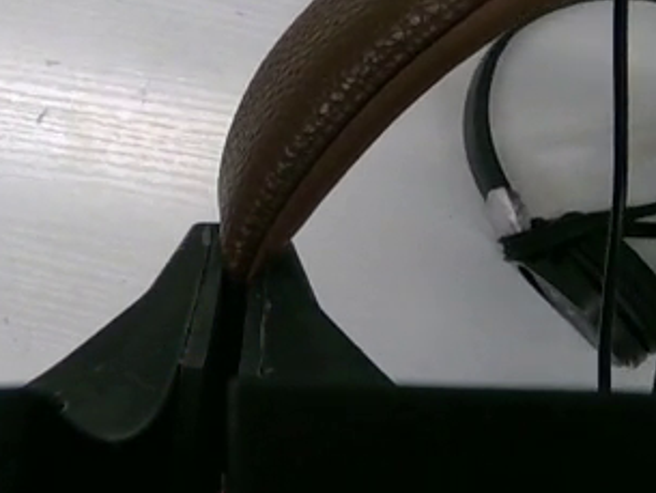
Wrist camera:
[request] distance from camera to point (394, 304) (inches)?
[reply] 15.8 inches.
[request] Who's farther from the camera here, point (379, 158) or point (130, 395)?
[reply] Point (379, 158).
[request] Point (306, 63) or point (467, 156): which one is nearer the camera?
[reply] Point (306, 63).
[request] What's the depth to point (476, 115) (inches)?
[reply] 14.6 inches.
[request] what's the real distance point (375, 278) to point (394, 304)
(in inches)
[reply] 0.6 inches.
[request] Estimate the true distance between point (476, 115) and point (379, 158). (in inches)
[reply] 2.0 inches.
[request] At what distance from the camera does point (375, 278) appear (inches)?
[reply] 15.8 inches.
